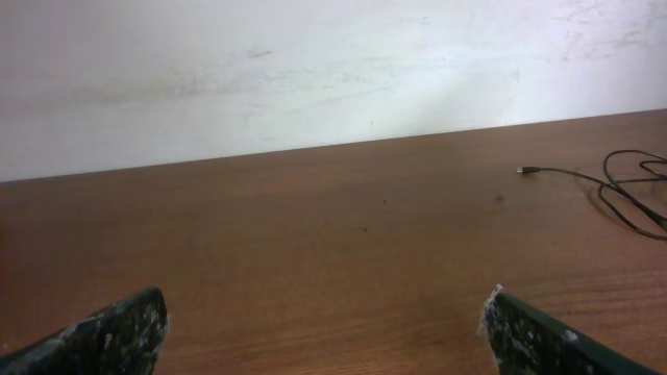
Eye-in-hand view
> Quick one: the point at (x=175, y=67) or the point at (x=105, y=346), which is farther out from the camera?
the point at (x=175, y=67)
> depth from camera for the point at (x=637, y=305)
Report lengths in centimeters.
28.4 cm
> How far does the point at (x=509, y=338) lie from the point of view of this shot? Report lengths in centimeters.
8.7 cm
